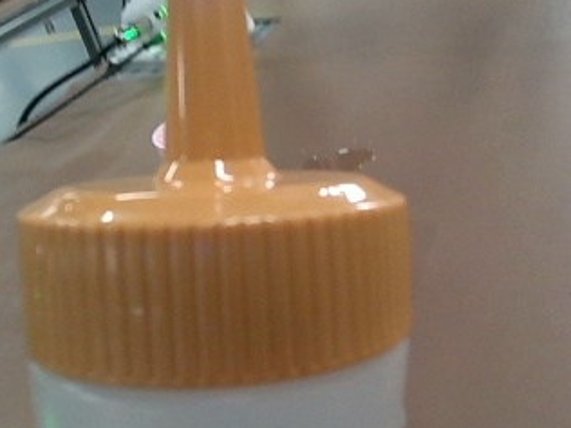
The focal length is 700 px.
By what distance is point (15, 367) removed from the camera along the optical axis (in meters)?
0.52

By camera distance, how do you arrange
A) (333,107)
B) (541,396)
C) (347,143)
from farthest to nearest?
(333,107), (347,143), (541,396)

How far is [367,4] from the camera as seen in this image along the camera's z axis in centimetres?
108.7

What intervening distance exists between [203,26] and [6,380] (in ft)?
1.55

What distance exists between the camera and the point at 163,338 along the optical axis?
0.10 meters

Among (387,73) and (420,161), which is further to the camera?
(387,73)

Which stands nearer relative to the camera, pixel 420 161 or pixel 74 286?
pixel 74 286

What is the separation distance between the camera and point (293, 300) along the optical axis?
97 mm

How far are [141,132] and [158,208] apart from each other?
2.563 ft

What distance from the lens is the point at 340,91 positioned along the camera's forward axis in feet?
2.70

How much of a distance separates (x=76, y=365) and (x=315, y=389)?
34 millimetres

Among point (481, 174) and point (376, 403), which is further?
point (481, 174)

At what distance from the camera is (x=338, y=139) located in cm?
71.6

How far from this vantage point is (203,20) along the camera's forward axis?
0.11 metres

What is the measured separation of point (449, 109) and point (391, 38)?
9.70 inches

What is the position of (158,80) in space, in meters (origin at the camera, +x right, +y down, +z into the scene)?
(-0.180, -0.189, 1.012)

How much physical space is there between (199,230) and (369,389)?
0.04 m

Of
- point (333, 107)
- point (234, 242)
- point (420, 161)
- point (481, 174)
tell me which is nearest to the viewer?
point (234, 242)

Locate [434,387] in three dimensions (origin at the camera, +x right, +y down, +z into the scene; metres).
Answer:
(0.089, 0.103, 0.407)

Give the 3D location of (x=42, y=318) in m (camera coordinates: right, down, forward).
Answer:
(-0.035, 0.015, 0.102)

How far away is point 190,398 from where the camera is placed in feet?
0.32

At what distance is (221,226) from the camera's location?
94 millimetres
